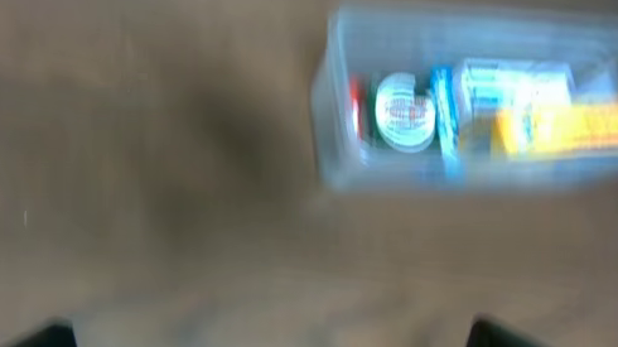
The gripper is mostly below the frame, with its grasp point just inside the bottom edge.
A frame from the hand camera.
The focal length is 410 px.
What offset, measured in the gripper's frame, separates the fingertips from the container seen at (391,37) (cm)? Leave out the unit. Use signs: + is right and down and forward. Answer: 11.3, -4.1, 31.0
